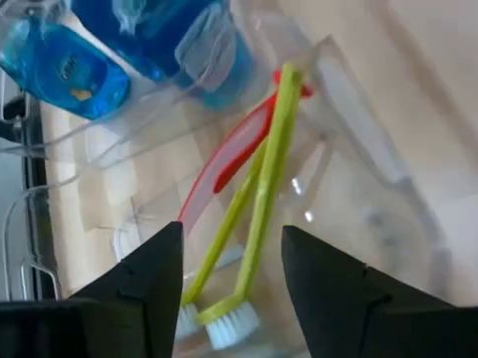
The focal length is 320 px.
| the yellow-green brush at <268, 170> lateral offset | Right by 2.9 centimeters. |
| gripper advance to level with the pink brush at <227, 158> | 11.7 centimeters. |
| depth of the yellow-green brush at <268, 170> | 20.2 centimeters. |
